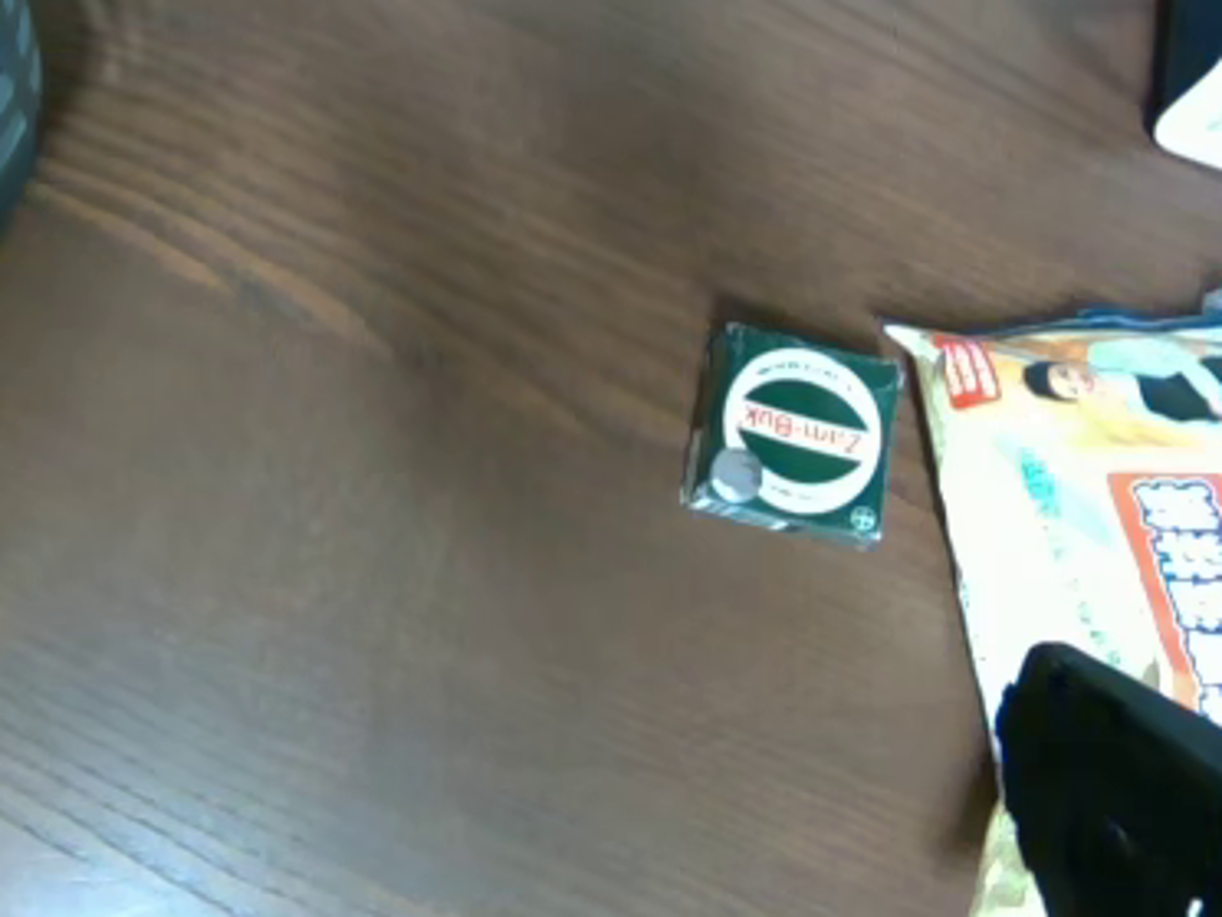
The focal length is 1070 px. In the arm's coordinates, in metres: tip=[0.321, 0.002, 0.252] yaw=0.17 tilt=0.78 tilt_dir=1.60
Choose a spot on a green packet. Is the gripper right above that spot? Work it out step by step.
Green packet: at (793, 405)
Spot straight below the gripper: (356, 685)
Offset right in the image ≈ 0.140 m
Offset up in the image ≈ 0.091 m
Image right, in the arm's axes = (cos(yaw), sin(yaw)) = (cos(0.17), sin(0.17)) = (0.986, 0.169)
Image up, in the arm's axes = (-sin(yaw), cos(yaw)) = (-0.169, 0.986)
Move = offset right · image right + offset up · image up = 0.140 · (0.986, 0.169) + 0.091 · (-0.169, 0.986) = (0.123, 0.113) m
Target = tip + move = (0.321, 0.002) + (0.123, 0.113) = (0.444, 0.115) m
Length of the move = √(0.123² + 0.113²) = 0.167 m
Lined up (within 0.02 m)? 0.167 ≥ 0.02, so no
